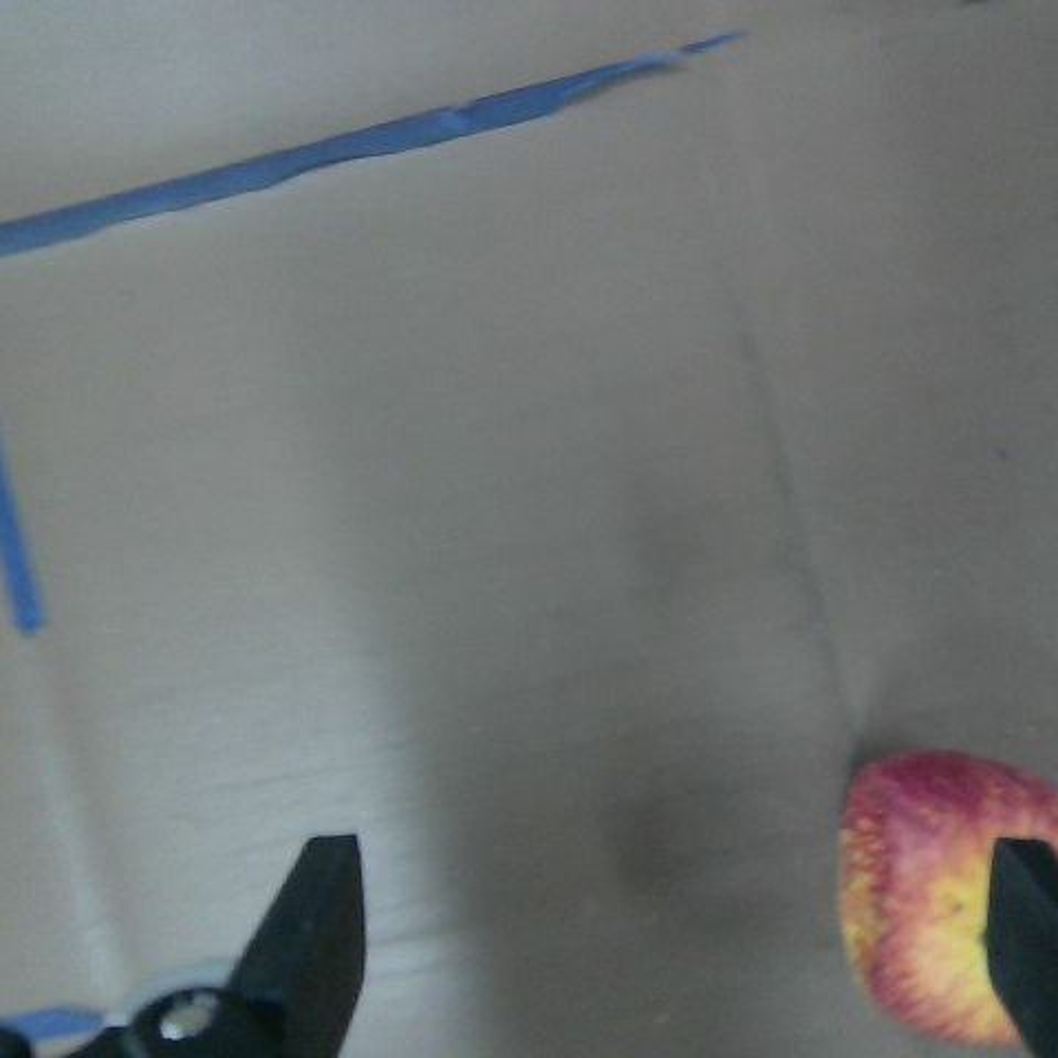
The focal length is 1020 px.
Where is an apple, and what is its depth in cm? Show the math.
Pixel: (929, 814)
Edge pixels: (873, 998), (1028, 773)
Size in the image = √((1028 - 873)² + (998 - 773)²) = 273 px
Actual size ≈ 7.3 cm
Distance from the camera = focal length · actual size / size in the image = 1020 · 7.3 / 273 = 27.3 cm
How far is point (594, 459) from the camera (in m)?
0.317
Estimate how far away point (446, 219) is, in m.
0.319
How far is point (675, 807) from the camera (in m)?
0.314
